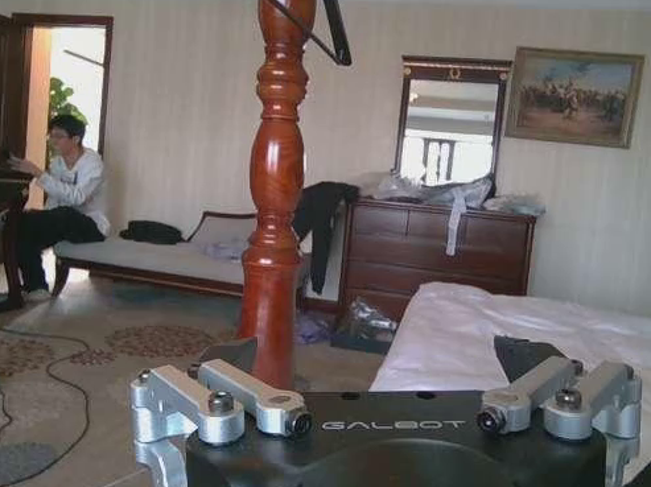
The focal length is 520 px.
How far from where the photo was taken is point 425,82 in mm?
3606

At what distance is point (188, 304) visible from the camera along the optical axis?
372.4cm

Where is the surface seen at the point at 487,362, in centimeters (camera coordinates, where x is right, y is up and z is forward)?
(31.7, -23.2, 100.7)

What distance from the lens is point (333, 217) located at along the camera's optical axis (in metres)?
3.150

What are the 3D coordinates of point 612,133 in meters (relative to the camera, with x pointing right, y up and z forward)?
(1.930, 0.738, 3.380)

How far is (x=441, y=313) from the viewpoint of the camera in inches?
54.94

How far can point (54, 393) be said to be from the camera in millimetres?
2149

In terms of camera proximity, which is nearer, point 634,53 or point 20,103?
point 634,53

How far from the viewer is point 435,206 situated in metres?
3.225

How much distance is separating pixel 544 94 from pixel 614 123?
49.9cm

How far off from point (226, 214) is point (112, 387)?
1.998 metres

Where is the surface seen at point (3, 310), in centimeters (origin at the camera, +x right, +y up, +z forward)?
(-189.9, -39.6, 315.6)

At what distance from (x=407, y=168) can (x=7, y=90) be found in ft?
11.101

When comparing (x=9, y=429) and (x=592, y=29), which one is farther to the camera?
(x=592, y=29)

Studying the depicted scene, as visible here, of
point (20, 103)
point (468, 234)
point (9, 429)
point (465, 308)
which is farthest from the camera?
point (20, 103)

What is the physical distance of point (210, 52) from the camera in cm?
403.7

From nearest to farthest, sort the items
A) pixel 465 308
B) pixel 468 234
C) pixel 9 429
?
pixel 465 308, pixel 9 429, pixel 468 234

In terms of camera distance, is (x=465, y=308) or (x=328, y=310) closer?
(x=465, y=308)

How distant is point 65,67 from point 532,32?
12.621 feet

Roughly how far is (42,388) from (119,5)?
326.9 cm

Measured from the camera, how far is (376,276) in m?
3.363

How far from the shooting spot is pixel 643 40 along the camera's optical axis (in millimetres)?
3290

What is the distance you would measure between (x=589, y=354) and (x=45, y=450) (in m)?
1.656
